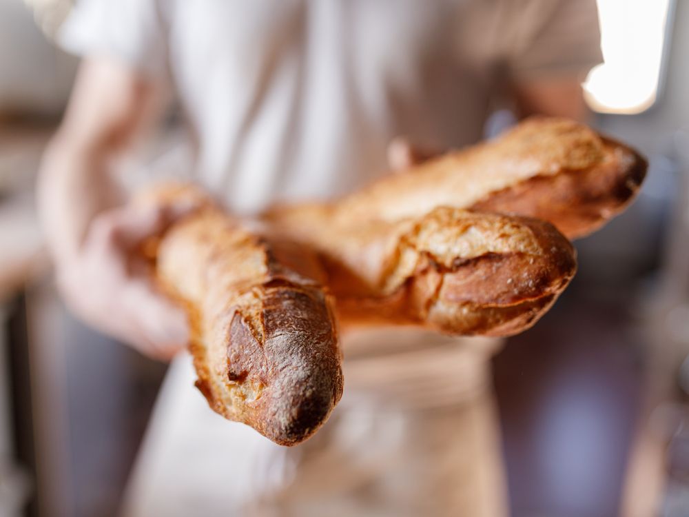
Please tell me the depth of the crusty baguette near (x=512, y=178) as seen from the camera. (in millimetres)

approximately 608 mm

